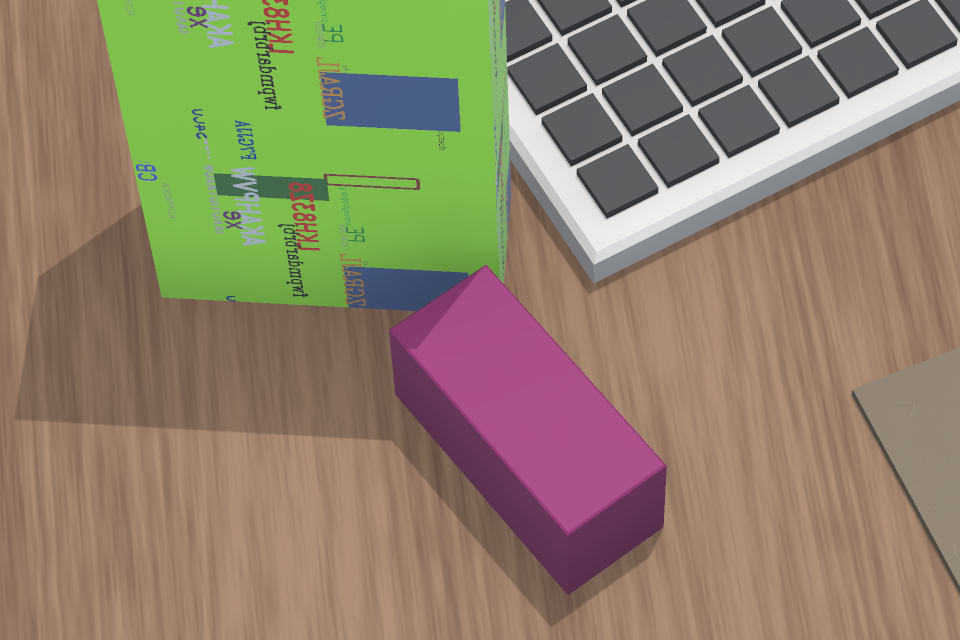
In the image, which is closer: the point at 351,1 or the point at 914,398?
the point at 351,1

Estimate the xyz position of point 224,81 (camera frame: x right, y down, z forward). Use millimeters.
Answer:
(-61, -57, 792)

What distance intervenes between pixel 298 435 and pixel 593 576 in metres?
0.087

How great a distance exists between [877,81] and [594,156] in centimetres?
8.0

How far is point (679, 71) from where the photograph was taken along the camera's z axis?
0.899 meters

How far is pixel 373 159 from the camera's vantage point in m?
0.818

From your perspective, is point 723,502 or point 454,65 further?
point 723,502

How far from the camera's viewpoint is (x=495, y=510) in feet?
2.796

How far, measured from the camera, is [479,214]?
83.7 centimetres

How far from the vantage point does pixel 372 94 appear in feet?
2.599

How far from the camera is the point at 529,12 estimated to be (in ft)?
2.984

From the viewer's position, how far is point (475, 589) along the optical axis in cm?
84.2

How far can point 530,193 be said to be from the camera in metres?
0.901

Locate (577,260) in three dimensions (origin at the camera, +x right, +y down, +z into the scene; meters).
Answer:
(0.026, -0.016, 0.890)

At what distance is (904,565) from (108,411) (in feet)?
0.695

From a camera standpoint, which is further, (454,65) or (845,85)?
(845,85)

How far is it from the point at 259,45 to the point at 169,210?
8.3cm
